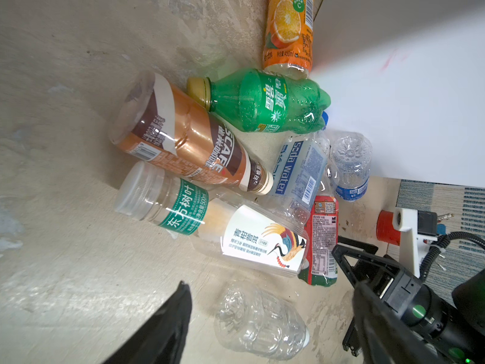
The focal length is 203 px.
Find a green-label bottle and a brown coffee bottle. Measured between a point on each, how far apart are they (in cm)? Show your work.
Green-label bottle: at (162, 202), depth ≈ 15.2 cm
Brown coffee bottle: at (181, 142), depth ≈ 14.6 cm
Gap across the image ≈ 4.4 cm
Depth gap = 15.2 − 14.6 = 0.6 cm
Straight-line distance = √(gap across the image² + depth gap²) = √(4.4² + 0.6²) = 4.4 cm
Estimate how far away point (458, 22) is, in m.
0.16
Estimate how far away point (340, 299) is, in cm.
47.9
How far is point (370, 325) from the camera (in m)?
0.08
